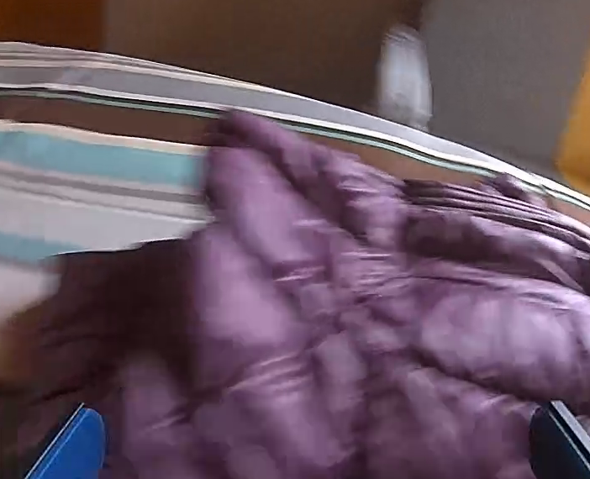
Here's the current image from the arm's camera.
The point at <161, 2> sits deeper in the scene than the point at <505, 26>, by 449 mm.
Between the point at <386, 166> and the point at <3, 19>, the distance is 1064 mm.
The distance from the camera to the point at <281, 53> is 1385 mm.
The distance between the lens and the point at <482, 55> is 960 mm.
